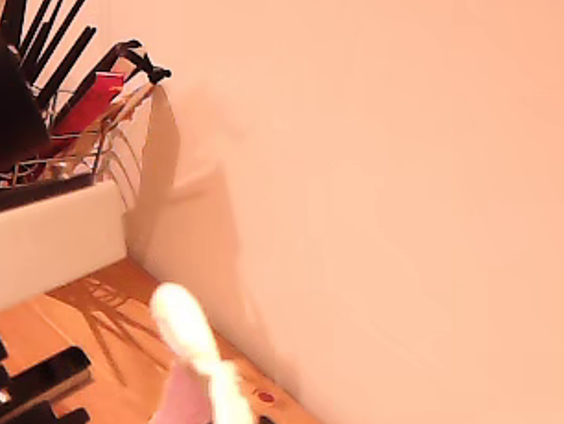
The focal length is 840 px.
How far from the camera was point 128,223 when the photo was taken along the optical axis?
2.845 ft

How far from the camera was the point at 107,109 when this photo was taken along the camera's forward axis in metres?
0.76

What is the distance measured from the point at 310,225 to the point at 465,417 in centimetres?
20.0

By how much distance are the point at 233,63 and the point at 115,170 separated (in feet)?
0.65

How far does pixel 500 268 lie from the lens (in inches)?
24.39

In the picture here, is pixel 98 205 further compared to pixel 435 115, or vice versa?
pixel 435 115

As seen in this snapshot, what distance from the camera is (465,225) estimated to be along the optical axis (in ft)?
2.07

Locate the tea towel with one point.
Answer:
(188, 340)

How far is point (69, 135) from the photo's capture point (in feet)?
2.53

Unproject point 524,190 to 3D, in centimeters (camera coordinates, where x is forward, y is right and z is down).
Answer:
(59.8, 16.8, -1.4)

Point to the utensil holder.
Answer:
(59, 98)

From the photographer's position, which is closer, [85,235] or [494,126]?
[85,235]

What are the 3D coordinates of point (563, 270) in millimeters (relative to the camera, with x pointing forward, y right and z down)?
(591, 193, 41)

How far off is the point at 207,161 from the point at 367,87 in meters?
0.19

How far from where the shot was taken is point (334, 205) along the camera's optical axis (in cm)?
70.0

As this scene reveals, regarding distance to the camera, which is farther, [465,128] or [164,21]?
[164,21]

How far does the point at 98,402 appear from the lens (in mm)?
671

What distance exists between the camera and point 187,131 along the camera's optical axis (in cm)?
78.9

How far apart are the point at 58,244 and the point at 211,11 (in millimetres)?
569
